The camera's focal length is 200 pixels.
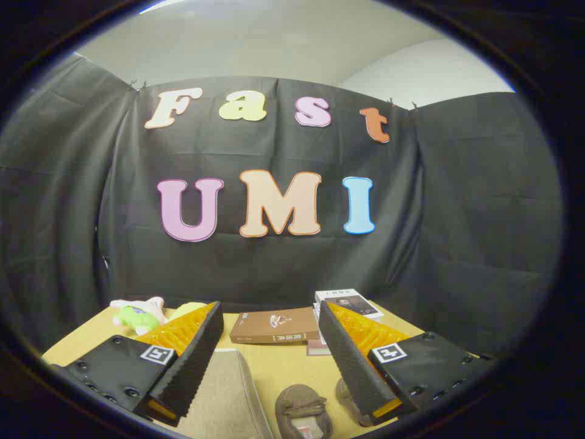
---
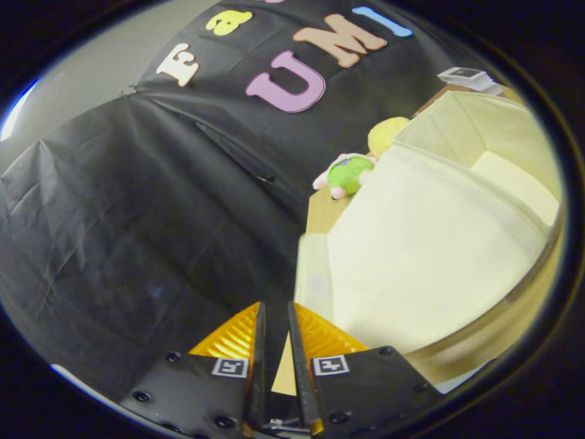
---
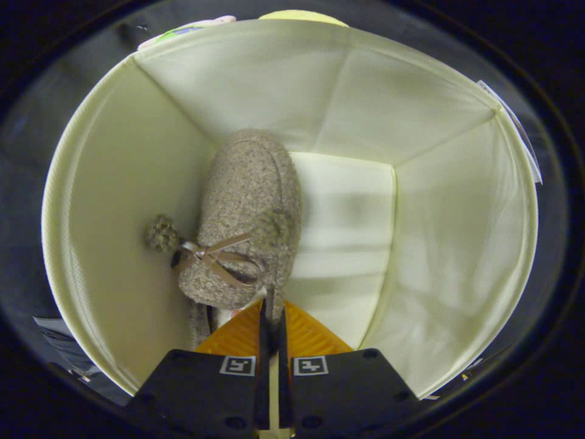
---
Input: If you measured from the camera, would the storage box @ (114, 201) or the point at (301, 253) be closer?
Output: The storage box @ (114, 201)
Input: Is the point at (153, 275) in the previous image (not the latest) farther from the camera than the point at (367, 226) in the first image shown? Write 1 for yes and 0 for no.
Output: 0
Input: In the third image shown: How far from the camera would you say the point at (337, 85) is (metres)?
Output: Approximately 0.085 m
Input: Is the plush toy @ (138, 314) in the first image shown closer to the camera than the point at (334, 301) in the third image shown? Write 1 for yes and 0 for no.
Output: 0
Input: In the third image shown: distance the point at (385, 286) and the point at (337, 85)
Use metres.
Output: Approximately 0.217 m
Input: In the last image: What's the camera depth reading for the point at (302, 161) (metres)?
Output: Approximately 0.199 m
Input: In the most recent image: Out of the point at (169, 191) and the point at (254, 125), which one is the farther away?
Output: The point at (254, 125)
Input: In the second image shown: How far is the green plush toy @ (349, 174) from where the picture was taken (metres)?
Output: Approximately 0.508 m
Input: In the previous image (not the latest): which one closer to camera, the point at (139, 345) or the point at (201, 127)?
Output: The point at (139, 345)
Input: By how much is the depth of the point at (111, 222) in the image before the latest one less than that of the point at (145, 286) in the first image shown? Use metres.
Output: 0.234 m
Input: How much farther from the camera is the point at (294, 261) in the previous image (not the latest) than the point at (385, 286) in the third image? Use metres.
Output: 0.645 m
